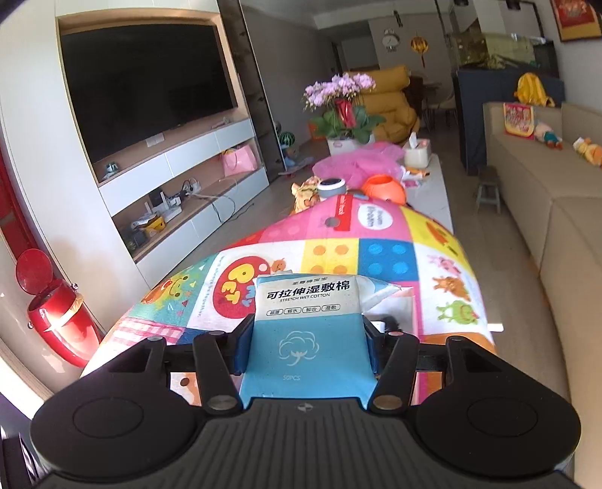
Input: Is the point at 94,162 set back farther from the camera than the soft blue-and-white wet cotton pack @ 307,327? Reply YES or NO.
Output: YES
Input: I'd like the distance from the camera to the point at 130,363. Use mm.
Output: 71 mm
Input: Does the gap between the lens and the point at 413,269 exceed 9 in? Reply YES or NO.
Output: YES
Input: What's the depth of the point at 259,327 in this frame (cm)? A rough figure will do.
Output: 12 cm
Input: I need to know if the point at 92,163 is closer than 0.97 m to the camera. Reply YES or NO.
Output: NO
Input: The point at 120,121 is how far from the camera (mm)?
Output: 1399 mm
